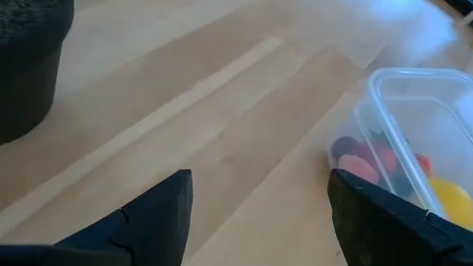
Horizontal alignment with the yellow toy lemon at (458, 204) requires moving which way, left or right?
Right.

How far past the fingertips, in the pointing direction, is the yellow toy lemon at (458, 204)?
112 millimetres.

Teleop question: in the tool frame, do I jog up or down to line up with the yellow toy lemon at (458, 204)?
Down.

